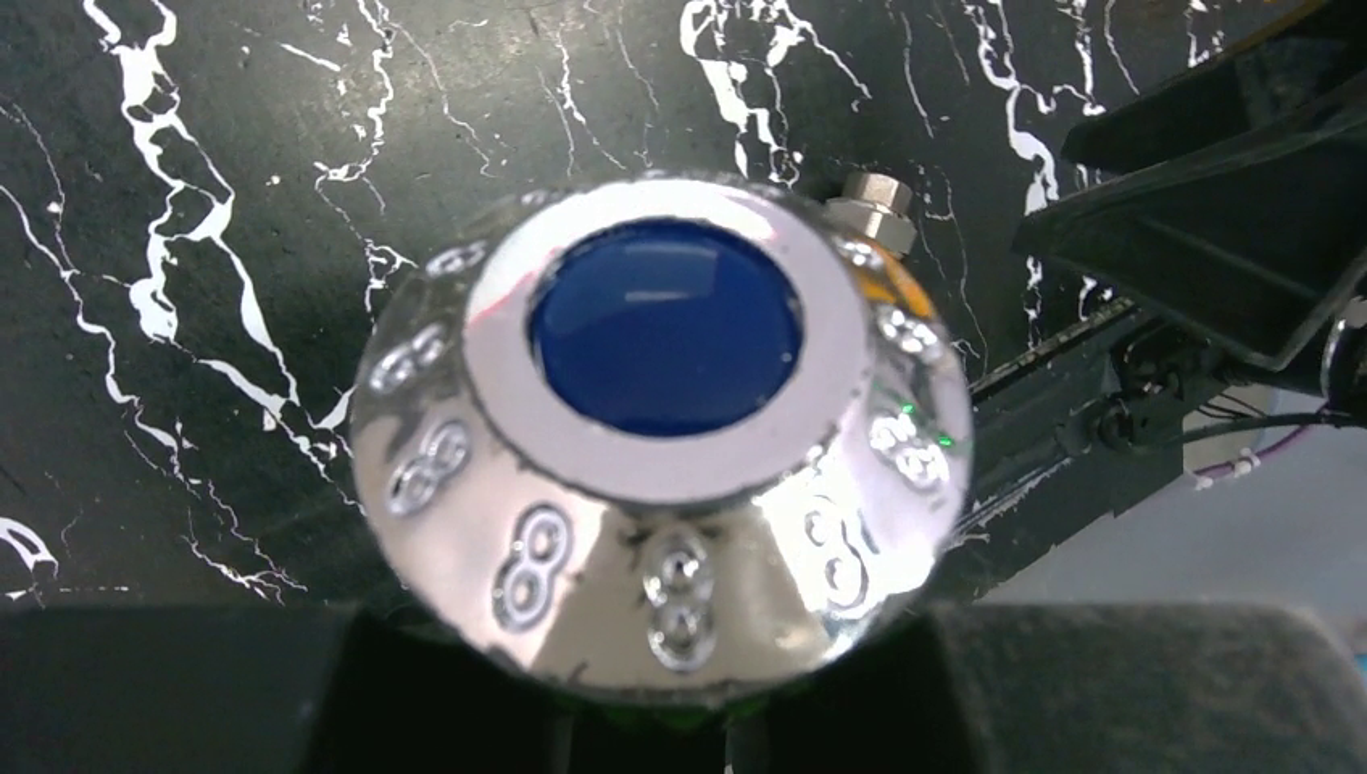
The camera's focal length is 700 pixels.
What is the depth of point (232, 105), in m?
0.218
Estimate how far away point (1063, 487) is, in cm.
41.0
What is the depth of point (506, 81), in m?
0.246
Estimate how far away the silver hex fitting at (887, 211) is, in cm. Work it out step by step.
Physical span ≈ 3.3 cm
Opposite edges: (845, 187), (914, 227)
Span in the image = √((914 − 845)² + (227 − 187)²) = 80 px
Depth = focal length × physical span ÷ span in the image = 700 × 3.3 ÷ 80 = 28.9 cm
